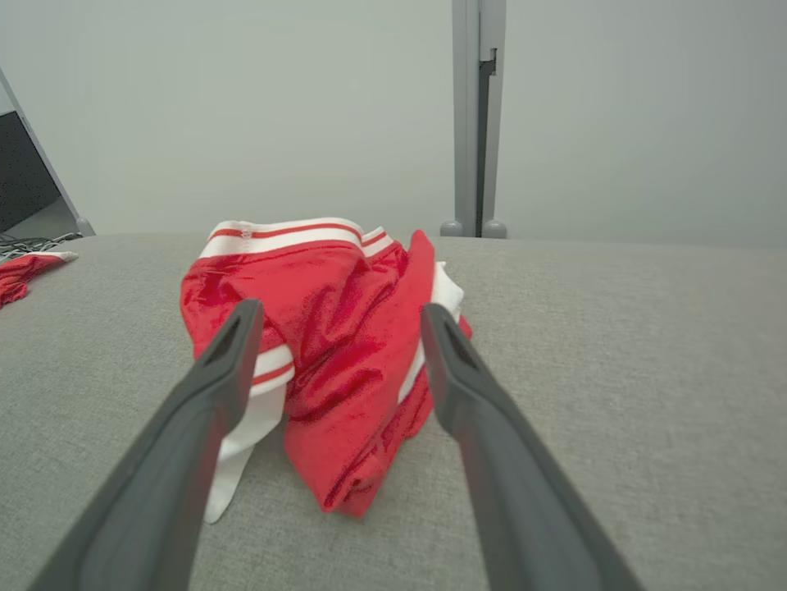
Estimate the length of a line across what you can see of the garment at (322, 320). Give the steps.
Real size ≈ 13.7 cm
Edge pixels: (318, 218), (332, 511)
Size in the image = sqrt((332 - 318)^2 + (511 - 218)^2) = 293 px
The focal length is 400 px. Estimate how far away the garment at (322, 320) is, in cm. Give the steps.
Depth = focal length * real size / size in the image = 400 * 13.7 / 293 = 18.7 cm
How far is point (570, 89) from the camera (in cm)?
53.4
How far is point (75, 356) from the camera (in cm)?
33.4
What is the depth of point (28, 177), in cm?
192.4
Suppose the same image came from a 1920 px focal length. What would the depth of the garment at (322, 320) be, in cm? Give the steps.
Depth = focal length * real size / size in the image = 1920 * 13.7 / 293 = 89.8 cm
